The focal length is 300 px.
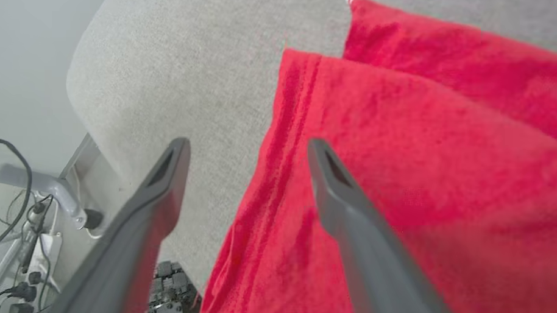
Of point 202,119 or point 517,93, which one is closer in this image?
point 517,93

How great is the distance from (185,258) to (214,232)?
0.031 meters

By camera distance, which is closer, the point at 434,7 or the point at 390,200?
the point at 390,200

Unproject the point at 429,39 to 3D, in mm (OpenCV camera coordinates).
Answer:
(63, -49, 127)

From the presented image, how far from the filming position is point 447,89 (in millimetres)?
126

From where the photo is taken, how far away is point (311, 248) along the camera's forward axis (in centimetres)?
13.3

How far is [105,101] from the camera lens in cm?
32.0

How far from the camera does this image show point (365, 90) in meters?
0.132

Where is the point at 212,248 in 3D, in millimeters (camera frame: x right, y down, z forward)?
(-44, 61, 201)

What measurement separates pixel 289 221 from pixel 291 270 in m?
0.020

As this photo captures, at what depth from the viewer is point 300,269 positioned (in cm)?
13.2

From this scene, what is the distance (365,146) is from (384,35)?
0.050 meters

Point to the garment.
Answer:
(454, 157)

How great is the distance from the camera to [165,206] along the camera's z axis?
82 millimetres

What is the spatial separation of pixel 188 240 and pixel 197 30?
0.182 m

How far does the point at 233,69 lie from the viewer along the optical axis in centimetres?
22.3

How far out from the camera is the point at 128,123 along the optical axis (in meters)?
0.286
